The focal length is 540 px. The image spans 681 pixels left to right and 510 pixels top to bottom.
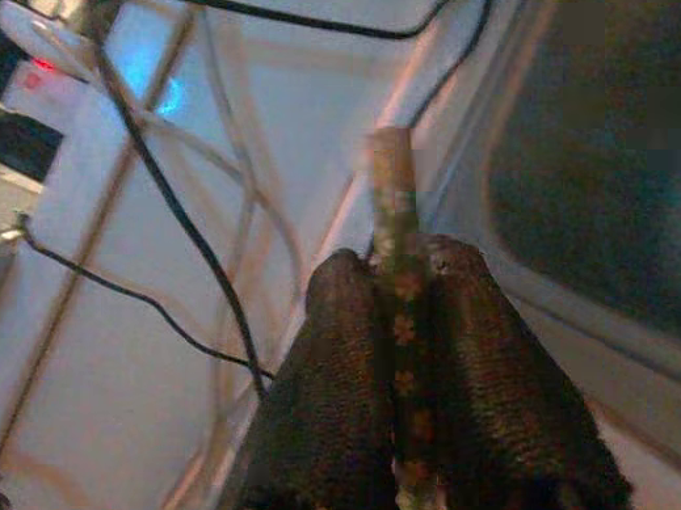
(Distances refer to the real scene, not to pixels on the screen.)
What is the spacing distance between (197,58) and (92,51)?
0.068 meters

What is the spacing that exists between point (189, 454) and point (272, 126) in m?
0.268

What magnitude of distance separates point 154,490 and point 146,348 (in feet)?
0.403

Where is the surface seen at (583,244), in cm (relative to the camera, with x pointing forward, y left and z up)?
(31.4, -14.6, 0.6)

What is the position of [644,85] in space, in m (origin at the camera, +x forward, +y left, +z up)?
(0.347, -0.207, 0.115)

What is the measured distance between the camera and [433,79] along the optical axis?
0.408 meters

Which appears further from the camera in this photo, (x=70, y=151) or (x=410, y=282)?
(x=70, y=151)

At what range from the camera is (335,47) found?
39.7 cm

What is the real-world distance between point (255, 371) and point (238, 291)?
74mm

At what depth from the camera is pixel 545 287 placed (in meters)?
0.235

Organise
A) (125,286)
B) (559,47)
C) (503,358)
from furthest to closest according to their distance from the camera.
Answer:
(125,286) > (559,47) > (503,358)

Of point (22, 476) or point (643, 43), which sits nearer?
point (643, 43)

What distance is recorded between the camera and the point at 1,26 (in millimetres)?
356

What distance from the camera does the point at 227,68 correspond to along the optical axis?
1.258 ft

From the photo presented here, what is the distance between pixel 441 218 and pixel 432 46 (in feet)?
0.501

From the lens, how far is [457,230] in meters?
0.323

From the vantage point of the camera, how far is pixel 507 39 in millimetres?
354

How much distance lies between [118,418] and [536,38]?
16.08 inches

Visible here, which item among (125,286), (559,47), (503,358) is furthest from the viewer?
(125,286)

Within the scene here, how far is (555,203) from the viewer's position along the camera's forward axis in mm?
322

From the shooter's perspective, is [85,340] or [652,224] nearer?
[652,224]

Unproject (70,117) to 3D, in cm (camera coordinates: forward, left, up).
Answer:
(40.4, 20.6, 10.5)

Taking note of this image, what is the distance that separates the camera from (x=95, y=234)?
1.280 feet
